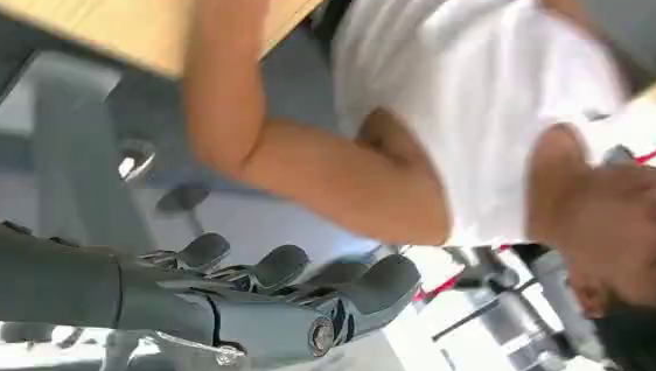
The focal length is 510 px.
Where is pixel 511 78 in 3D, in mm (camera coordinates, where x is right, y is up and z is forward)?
(245, 145, 707)

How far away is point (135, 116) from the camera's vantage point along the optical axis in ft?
5.828

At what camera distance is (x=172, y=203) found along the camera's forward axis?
2521 mm

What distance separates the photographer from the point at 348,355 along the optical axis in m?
5.755

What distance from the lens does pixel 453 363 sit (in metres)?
6.400

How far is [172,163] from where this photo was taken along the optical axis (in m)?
2.194

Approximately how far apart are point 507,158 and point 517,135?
0.107ft

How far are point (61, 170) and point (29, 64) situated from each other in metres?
0.333

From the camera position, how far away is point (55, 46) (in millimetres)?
1313

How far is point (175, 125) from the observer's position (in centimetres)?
196.6

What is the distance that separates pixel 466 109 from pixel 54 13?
51.6 cm

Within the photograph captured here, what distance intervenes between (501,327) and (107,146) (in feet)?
19.136

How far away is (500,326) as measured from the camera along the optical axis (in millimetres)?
6287

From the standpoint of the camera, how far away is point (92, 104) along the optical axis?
1418mm

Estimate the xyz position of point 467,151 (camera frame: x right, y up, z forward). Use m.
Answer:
(0.182, 0.047, 0.696)

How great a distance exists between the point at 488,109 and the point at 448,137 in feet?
0.214

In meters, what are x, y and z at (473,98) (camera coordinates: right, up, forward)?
(0.193, 0.118, 0.700)
